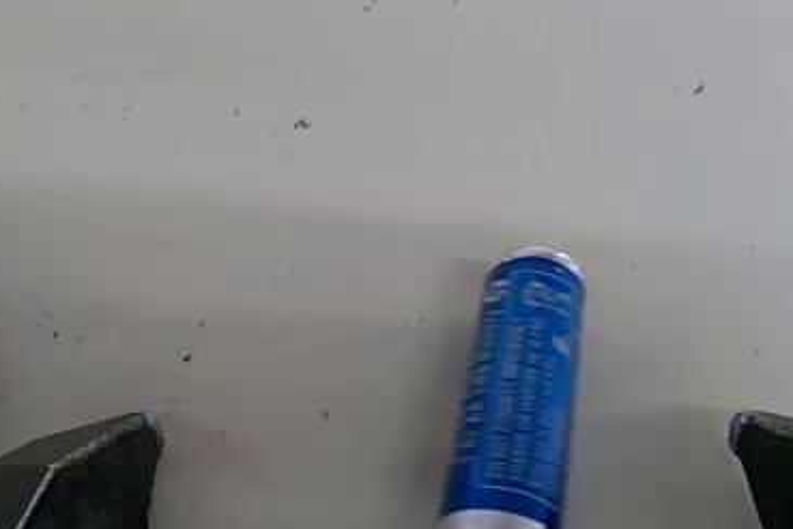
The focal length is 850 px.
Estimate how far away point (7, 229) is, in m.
0.126
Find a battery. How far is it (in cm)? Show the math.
Location: (512, 435)
Opposite edges: (457, 431), (568, 445)
Size in the image = √((568 - 457)² + (445 - 431)²) = 112 px
Real size ≈ 1.3 cm
Distance from the camera = focal length × real size / size in the image = 850 × 1.3 / 112 = 9.9 cm
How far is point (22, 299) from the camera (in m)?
0.118
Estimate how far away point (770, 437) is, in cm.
9.2
